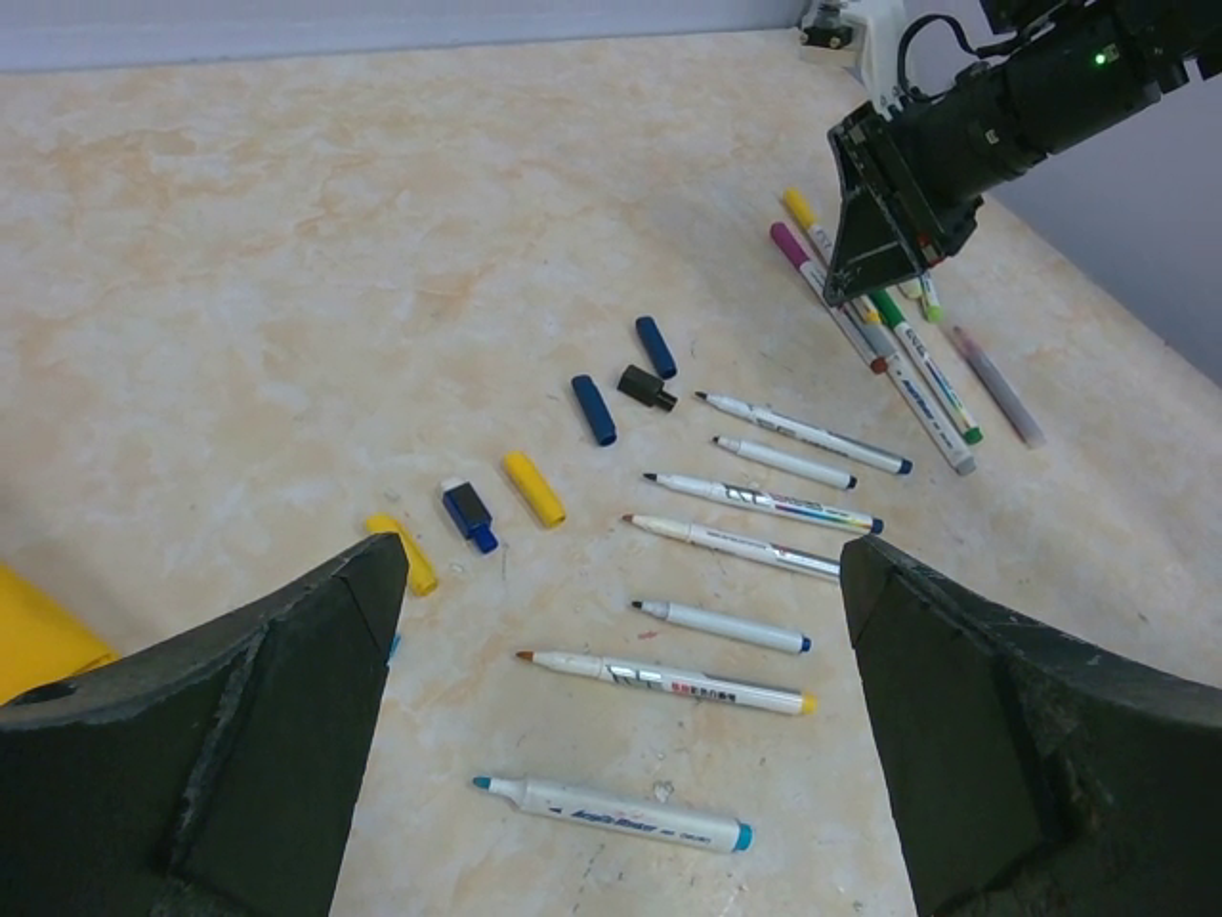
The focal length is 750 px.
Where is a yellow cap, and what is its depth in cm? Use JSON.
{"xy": [520, 469], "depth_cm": 36.5}
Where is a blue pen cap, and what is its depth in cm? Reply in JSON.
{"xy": [592, 402], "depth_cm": 40.2}
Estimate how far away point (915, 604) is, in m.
0.111
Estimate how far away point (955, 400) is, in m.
0.485
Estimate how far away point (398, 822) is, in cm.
27.2
